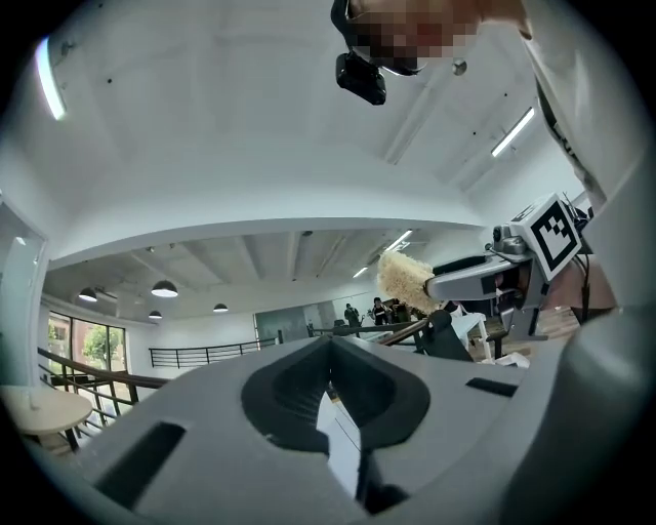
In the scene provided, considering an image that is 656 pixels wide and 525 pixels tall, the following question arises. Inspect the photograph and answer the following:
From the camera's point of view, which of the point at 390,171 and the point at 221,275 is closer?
the point at 390,171

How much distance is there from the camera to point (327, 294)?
6927mm

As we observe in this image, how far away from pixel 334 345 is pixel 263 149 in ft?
7.48

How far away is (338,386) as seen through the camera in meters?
0.09

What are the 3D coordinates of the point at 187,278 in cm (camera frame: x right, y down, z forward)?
(-514.8, 65.1, 448.7)

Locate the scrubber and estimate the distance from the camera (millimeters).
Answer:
(401,282), 165 millimeters

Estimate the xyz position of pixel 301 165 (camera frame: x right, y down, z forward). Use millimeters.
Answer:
(-322, -1145, 1689)

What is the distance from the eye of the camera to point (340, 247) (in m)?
5.04

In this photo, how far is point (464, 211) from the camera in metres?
2.73

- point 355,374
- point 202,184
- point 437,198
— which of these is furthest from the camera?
point 437,198

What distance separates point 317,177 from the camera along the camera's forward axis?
166.8 centimetres

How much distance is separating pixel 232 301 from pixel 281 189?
5991 millimetres

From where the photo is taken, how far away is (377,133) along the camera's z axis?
6.656 feet

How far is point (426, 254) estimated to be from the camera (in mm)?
5015

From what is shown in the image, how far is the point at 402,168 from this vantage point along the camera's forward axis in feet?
7.96

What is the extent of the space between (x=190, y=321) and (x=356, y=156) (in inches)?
305.92

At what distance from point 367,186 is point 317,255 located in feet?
12.47

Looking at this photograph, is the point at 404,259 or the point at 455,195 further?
the point at 455,195
